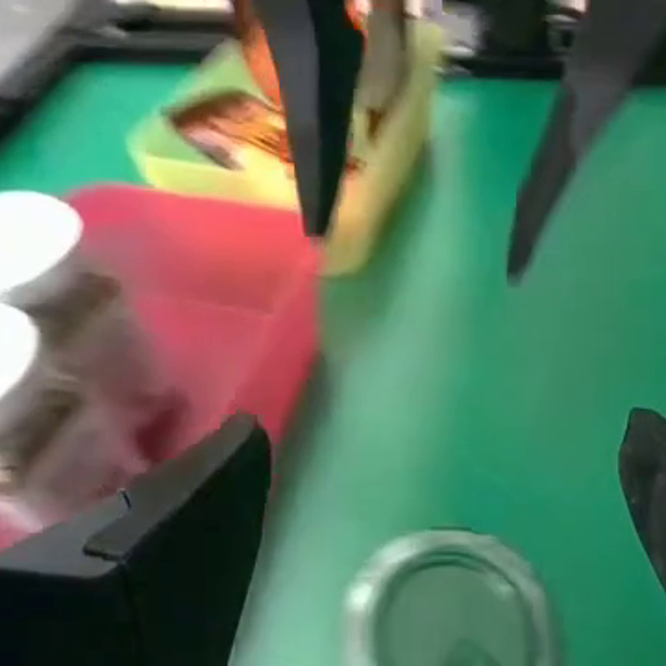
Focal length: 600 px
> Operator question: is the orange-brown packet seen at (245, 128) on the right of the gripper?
No.
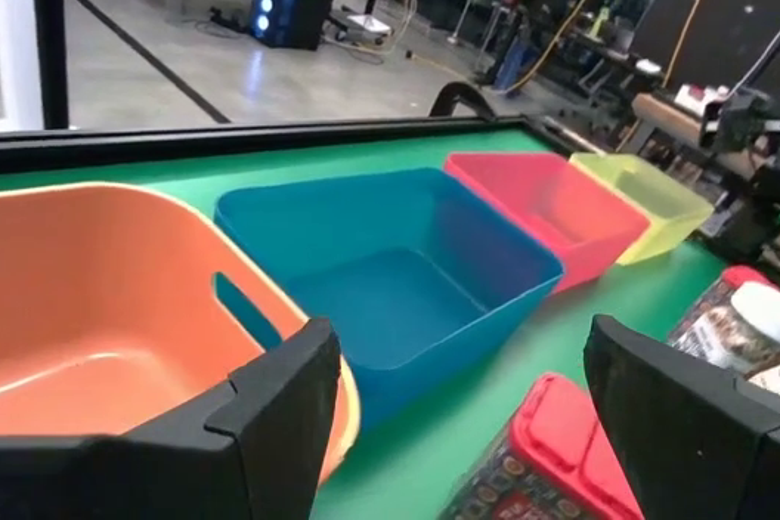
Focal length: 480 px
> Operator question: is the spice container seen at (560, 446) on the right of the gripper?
Yes.
